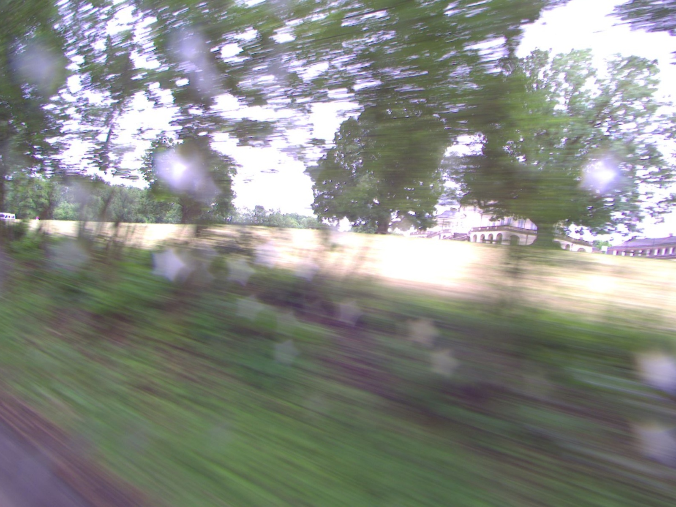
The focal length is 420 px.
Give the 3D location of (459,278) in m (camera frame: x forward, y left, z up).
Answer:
(13.05, -3.89, -0.76)

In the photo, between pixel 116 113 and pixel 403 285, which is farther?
pixel 403 285

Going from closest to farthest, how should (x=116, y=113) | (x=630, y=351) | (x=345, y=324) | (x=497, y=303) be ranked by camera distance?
(x=497, y=303) → (x=630, y=351) → (x=345, y=324) → (x=116, y=113)

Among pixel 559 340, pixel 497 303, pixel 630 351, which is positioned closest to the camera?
pixel 497 303

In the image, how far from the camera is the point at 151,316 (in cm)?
621

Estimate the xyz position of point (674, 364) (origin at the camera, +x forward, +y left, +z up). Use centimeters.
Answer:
(469, -399, -127)

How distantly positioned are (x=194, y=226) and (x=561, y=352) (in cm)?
505

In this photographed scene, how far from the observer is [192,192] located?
5719mm

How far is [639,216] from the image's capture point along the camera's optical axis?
136 feet

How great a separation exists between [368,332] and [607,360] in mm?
3115

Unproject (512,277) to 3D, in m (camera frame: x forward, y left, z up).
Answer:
(3.66, -1.57, -0.21)

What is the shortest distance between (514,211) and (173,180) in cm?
1291

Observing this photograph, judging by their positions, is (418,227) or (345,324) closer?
(418,227)

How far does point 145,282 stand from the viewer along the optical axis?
21.3 feet

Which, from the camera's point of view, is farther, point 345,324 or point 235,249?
point 235,249

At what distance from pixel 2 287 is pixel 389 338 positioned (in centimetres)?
870

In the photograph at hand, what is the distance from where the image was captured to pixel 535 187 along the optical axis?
5.30 m

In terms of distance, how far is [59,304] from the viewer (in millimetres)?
7684

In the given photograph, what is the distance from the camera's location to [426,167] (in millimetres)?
5350

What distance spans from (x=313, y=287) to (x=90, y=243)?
783cm

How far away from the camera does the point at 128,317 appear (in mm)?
6236

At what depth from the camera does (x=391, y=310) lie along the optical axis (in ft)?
24.1

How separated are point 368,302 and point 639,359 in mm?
4263
